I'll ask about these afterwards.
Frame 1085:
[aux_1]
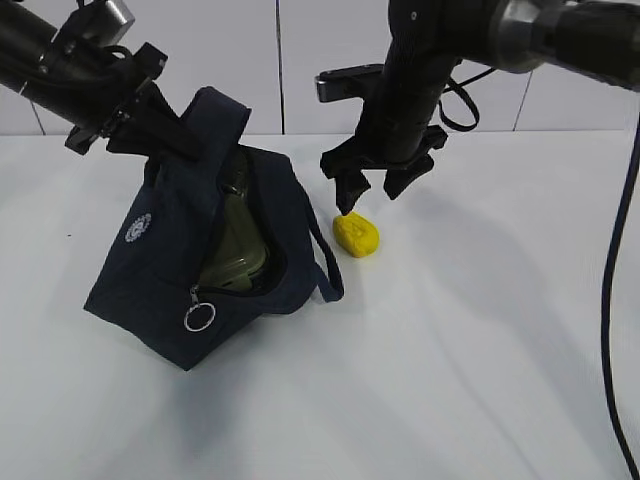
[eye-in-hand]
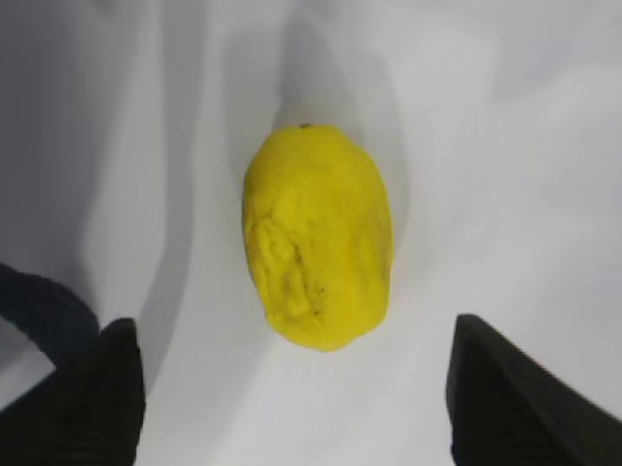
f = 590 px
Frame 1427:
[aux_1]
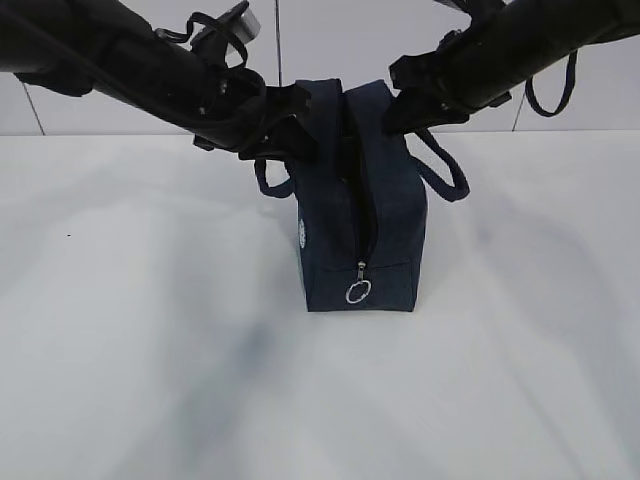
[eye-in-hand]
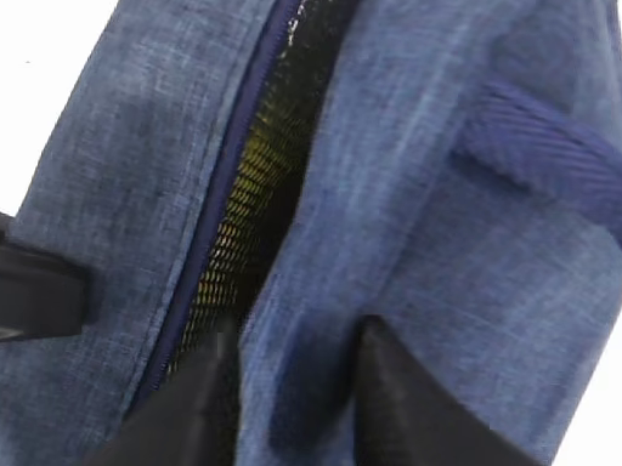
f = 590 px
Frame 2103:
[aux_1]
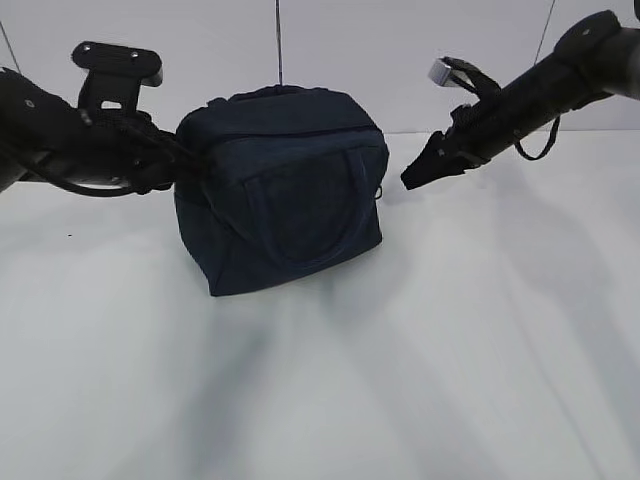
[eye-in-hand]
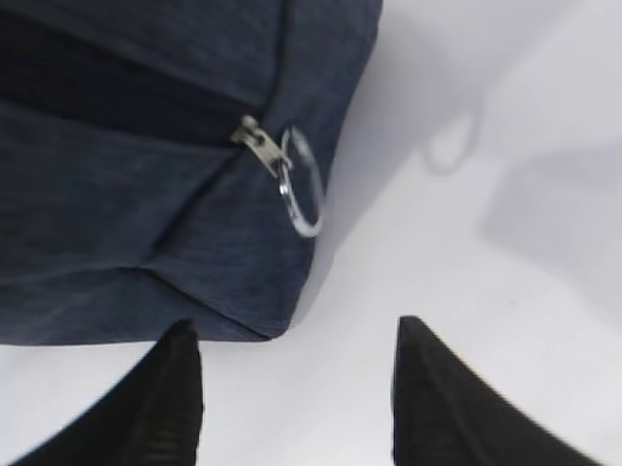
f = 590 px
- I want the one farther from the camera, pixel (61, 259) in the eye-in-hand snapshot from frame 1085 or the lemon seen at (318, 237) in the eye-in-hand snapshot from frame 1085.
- The more distant is pixel (61, 259) in the eye-in-hand snapshot from frame 1085.
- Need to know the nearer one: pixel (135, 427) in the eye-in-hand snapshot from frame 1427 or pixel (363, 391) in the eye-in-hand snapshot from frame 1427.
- Pixel (135, 427) in the eye-in-hand snapshot from frame 1427 is in front.
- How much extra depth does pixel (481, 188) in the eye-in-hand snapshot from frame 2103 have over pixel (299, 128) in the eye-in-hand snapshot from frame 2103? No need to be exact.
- By about 28 millimeters.
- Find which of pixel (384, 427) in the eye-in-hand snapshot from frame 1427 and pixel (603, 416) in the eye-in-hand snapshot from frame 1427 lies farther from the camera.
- Pixel (603, 416) in the eye-in-hand snapshot from frame 1427 is more distant.
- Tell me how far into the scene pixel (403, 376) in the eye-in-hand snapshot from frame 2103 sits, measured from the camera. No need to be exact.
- 103 millimeters.
